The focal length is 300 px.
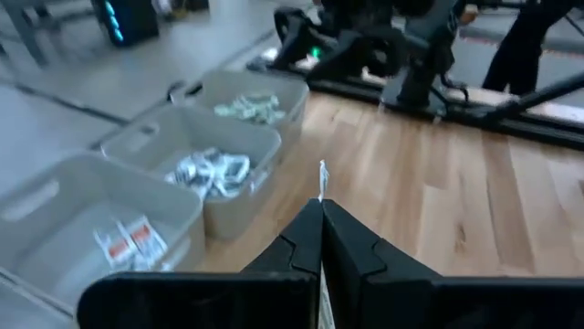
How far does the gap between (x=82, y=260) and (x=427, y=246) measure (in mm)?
402

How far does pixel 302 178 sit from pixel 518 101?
0.411 m

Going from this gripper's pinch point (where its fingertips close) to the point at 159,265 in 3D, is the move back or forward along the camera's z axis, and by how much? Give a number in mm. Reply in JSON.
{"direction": "forward", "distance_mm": 147}

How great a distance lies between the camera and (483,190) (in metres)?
0.441

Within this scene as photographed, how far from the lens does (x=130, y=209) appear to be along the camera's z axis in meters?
0.379

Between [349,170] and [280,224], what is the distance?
14.9cm

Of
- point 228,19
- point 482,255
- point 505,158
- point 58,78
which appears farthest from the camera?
point 228,19

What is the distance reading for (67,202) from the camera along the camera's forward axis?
13.83 inches

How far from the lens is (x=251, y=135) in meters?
0.413

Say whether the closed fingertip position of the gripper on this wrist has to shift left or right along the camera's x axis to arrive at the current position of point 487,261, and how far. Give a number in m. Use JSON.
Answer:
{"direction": "right", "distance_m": 0.221}

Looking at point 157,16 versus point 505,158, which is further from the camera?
point 157,16

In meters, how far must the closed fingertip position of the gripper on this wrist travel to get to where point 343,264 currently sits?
0.037

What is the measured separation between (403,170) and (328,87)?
0.874ft

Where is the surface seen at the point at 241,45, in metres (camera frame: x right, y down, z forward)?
(-0.566, -1.311, 3.174)

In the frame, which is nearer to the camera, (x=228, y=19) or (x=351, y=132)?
(x=351, y=132)

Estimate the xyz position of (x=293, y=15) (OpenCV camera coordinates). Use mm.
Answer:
(-1, -200, 390)

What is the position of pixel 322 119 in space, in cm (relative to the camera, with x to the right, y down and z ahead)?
(5.6, -9.2, 57.4)

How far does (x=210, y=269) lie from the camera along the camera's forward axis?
330 millimetres

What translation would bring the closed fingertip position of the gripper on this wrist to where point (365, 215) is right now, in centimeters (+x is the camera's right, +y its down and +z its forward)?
(8.6, 4.6, 28.8)

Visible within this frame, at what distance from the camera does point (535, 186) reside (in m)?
0.452

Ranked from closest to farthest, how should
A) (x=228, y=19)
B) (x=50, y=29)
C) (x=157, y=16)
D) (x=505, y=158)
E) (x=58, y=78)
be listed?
(x=505, y=158) < (x=58, y=78) < (x=50, y=29) < (x=157, y=16) < (x=228, y=19)

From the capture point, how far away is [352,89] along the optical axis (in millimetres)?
635

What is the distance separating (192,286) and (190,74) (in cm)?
282.6

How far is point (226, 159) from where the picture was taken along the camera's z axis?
0.429 meters

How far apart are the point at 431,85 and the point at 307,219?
1.857 feet

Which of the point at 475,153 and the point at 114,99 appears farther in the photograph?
the point at 114,99

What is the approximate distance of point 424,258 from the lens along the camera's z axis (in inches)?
13.81
